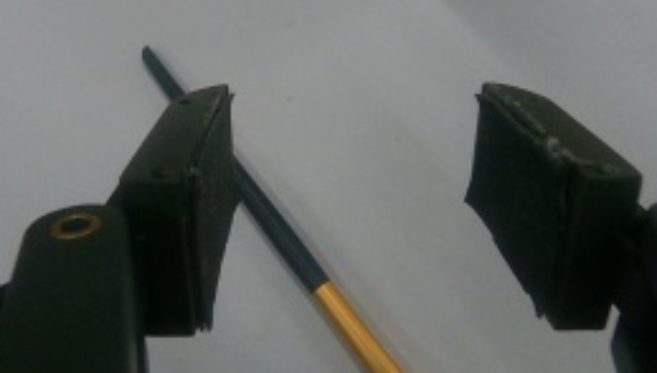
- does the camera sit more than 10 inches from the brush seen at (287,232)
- No.
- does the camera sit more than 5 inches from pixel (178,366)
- Yes.
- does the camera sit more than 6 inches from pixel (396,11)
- Yes.
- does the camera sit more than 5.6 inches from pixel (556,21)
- Yes.
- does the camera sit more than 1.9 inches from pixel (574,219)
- Yes.
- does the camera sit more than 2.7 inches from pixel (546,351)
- Yes.
